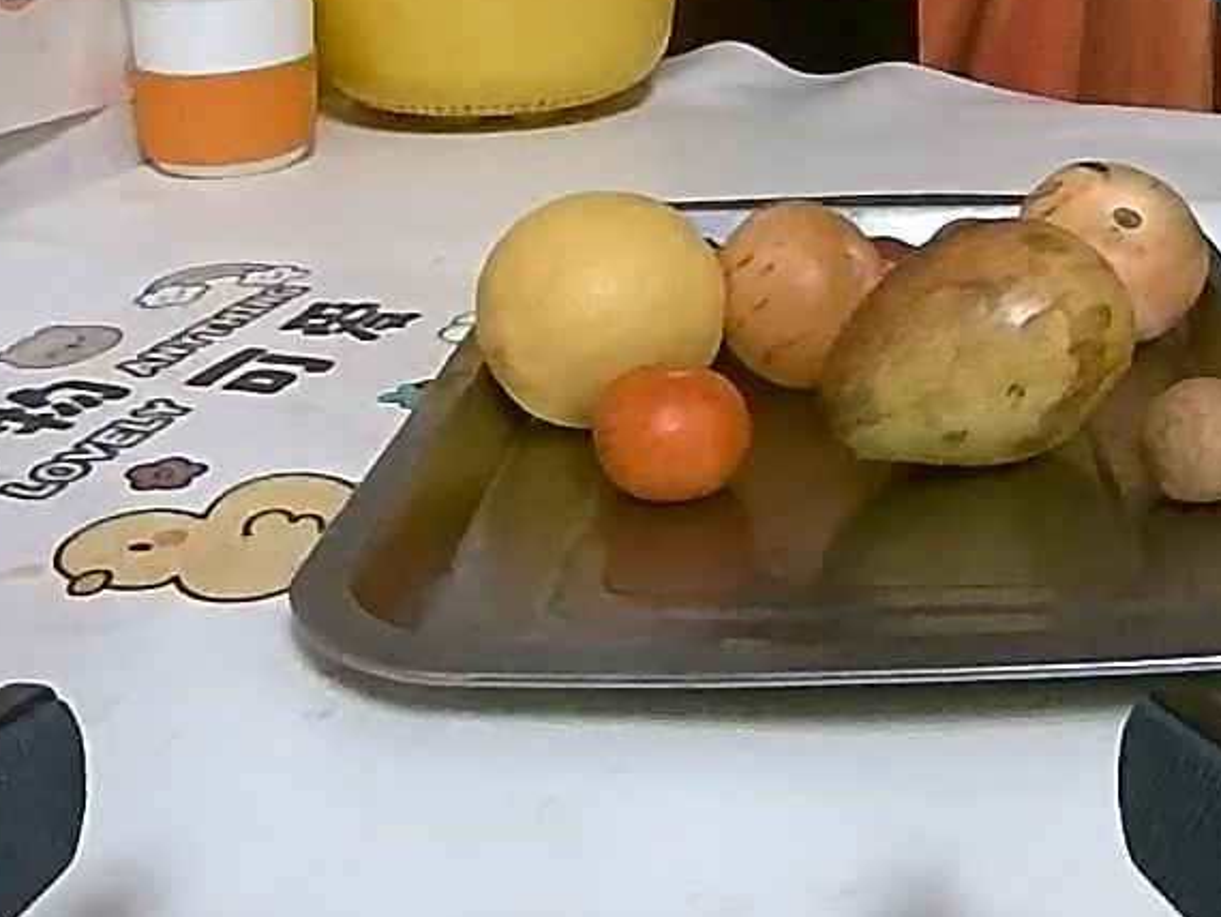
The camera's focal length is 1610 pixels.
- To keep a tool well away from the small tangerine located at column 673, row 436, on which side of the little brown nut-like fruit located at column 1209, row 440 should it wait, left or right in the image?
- Right
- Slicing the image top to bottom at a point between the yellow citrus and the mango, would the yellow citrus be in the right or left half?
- Left
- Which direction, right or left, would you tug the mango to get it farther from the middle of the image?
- Right
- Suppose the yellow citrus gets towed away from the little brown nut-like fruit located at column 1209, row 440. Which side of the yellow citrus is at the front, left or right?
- Left
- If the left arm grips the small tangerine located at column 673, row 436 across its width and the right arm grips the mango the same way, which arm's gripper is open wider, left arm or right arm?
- Right arm
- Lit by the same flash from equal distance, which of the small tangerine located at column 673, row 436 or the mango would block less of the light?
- The small tangerine
